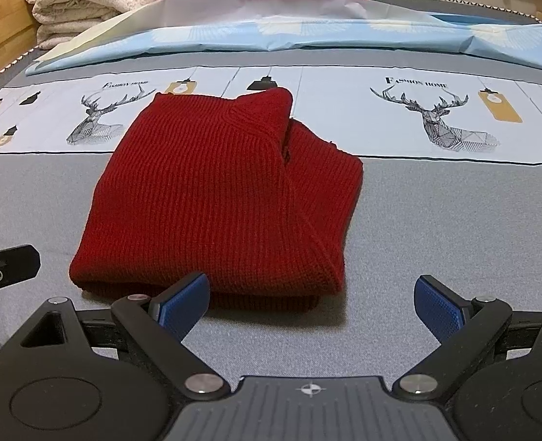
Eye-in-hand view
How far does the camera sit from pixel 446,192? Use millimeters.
419mm
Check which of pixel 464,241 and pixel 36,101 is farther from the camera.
pixel 36,101
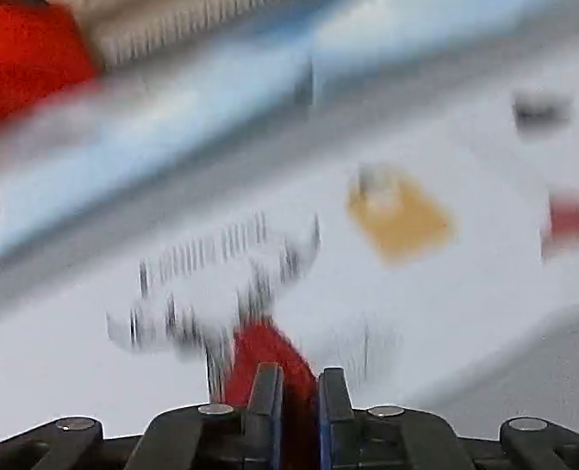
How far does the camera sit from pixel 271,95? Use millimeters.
743mm
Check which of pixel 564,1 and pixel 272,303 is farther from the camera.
pixel 564,1
